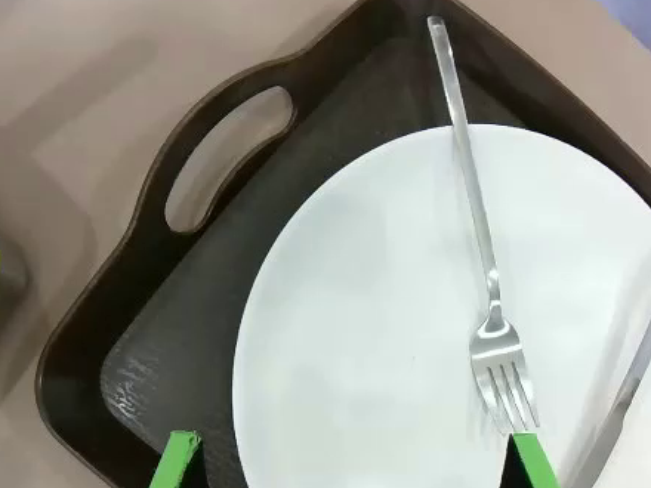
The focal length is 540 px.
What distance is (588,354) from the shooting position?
25.3 cm

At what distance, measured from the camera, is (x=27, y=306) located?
9.04 inches

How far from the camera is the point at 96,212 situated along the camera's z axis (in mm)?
244

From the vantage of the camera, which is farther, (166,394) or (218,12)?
(218,12)

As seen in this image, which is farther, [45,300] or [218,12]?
[218,12]

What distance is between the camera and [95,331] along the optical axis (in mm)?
231

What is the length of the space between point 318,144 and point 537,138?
112mm

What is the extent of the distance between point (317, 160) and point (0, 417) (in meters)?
0.201

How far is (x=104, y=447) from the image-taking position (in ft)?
0.721

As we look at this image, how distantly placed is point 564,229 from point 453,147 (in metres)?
0.073

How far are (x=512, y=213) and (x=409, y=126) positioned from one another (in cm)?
7.0

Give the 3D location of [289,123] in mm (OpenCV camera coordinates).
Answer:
(-19, -60, 264)

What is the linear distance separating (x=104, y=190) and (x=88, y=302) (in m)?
0.055

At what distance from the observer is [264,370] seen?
0.221 metres

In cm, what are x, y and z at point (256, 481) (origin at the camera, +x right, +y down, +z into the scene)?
(-3.0, 9.9, 20.9)

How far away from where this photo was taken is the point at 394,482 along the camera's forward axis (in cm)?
22.4

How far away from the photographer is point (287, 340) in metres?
0.225

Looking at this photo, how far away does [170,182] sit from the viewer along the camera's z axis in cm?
25.1

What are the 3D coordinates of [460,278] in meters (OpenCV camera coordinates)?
(0.064, 0.016, 0.250)

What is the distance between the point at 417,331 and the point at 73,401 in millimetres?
165

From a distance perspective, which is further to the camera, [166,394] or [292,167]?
[292,167]
